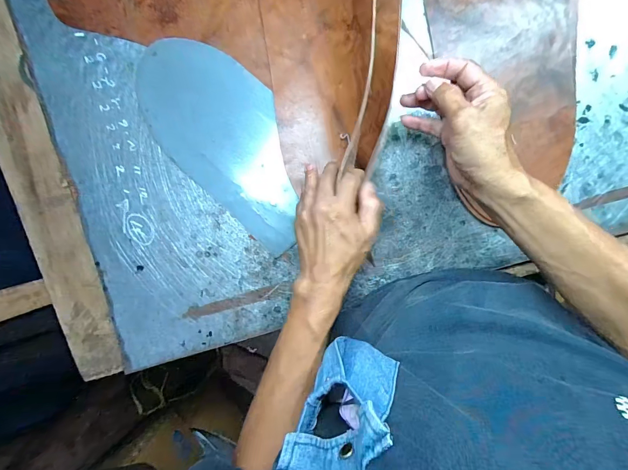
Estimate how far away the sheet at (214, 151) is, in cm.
43.0
